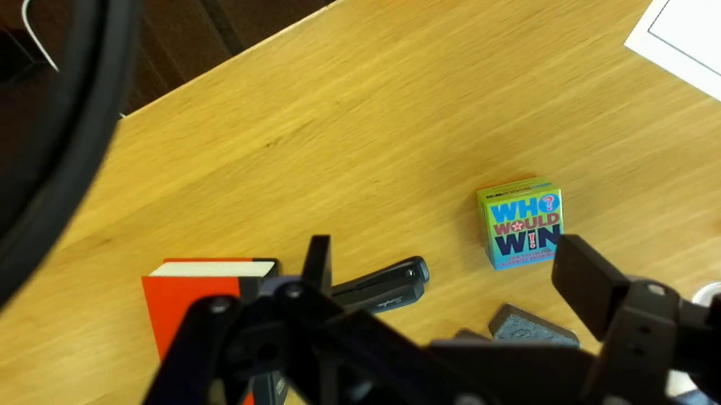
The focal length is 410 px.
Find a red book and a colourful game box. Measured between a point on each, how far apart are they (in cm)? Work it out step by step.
Red book: pixel (186, 280), depth: about 52.6 cm
Colourful game box: pixel (519, 204), depth: about 48.3 cm
Gap in the image plane: about 41.9 cm
Depth gap = 52.6 - 48.3 = 4.3 cm
Distance = sqrt(gap in the image plane^2 + depth gap^2) = sqrt(41.9^2 + 4.3^2) = 42.1 cm
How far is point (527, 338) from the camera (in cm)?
59.9
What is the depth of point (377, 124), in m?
0.499
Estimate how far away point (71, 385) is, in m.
0.646
